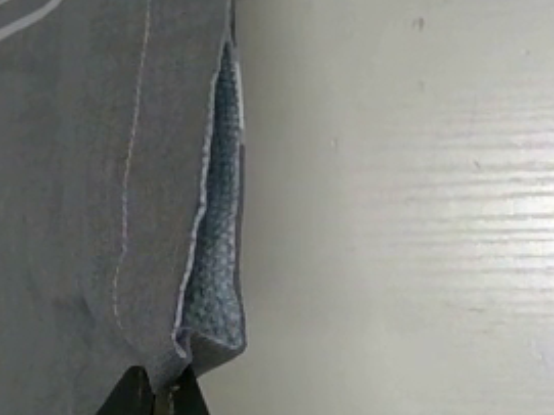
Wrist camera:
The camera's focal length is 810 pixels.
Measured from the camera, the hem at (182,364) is 13.9cm away.
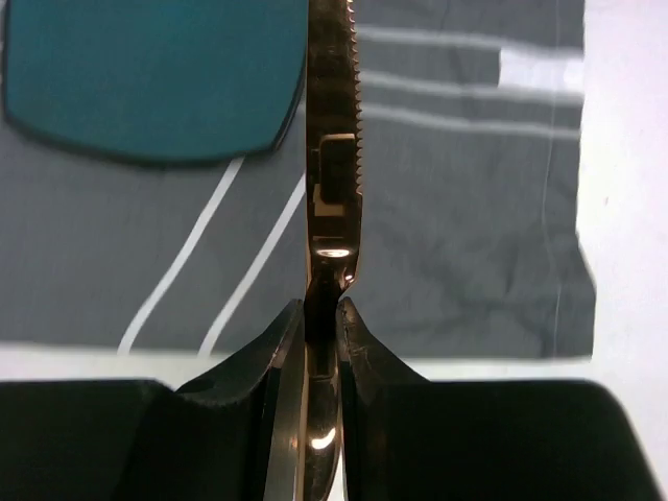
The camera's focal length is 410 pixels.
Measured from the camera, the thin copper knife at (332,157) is 13.3cm away.
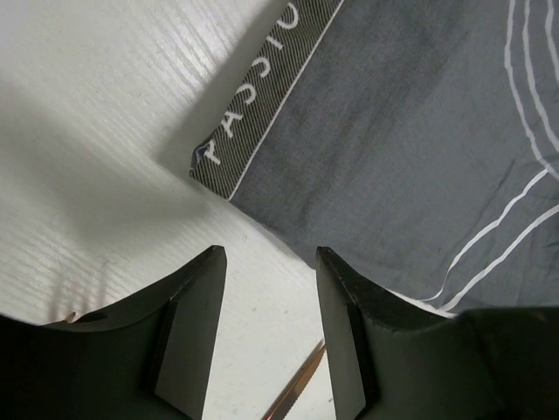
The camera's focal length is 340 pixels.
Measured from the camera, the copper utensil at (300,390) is 26.3cm away.
